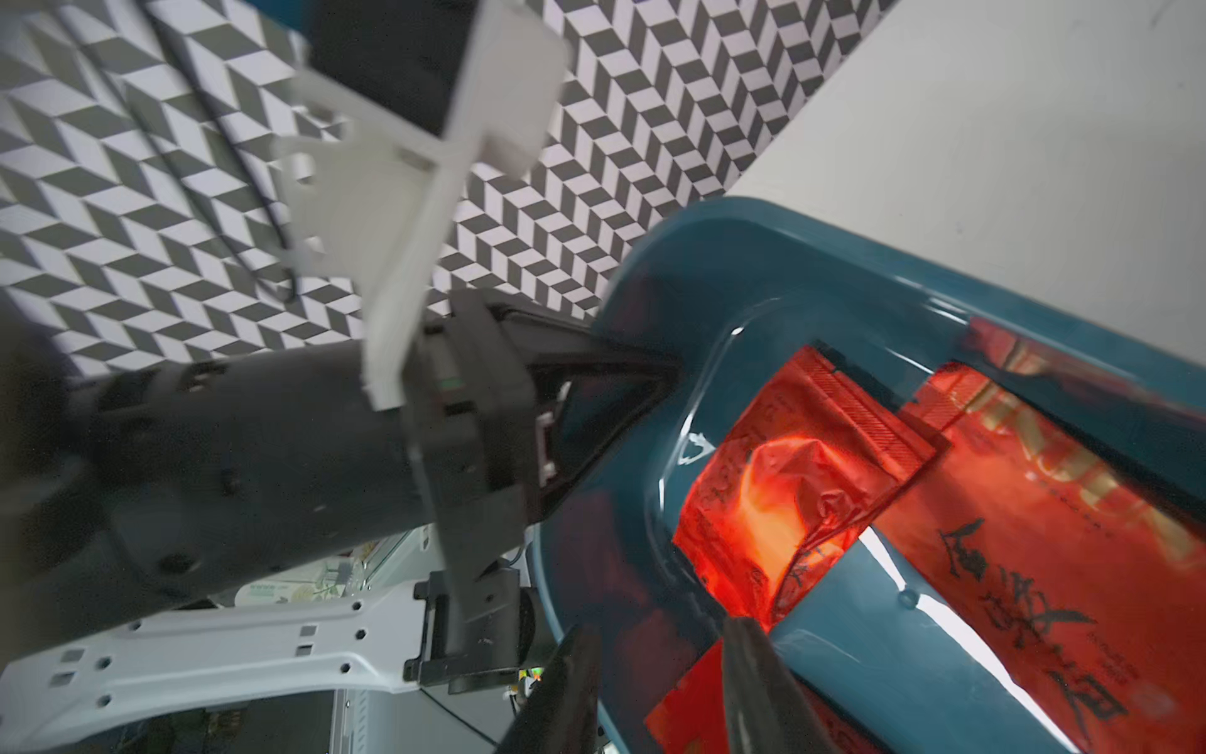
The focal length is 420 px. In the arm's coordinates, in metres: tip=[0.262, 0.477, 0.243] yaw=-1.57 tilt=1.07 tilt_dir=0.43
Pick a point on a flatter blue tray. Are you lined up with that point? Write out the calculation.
Flatter blue tray: at (738, 320)
Spot straight below the gripper: (790, 628)
Offset right in the picture ≈ 0.009 m (as if seen from straight overhead; perspective puts the point's pixel left of the landing spot)
Offset up in the picture ≈ 0.108 m
Picture right, in the arm's axes = (cos(yaw), sin(yaw)) = (cos(-1.57), sin(-1.57)) = (0.001, -1.000)
Picture up, in the arm's axes = (-sin(yaw), cos(yaw)) = (1.000, 0.001)
Move = offset right × picture right + offset up × picture up = 0.009 × (0.001, -1.000) + 0.108 × (1.000, 0.001) = (0.108, -0.009) m
Target = tip + move = (0.262, 0.477) + (0.108, -0.009) = (0.370, 0.468) m
Length of the move = √(0.108² + (-0.009)²) = 0.108 m
Lined up (within 0.02 m)? 0.108 ≥ 0.02, so no
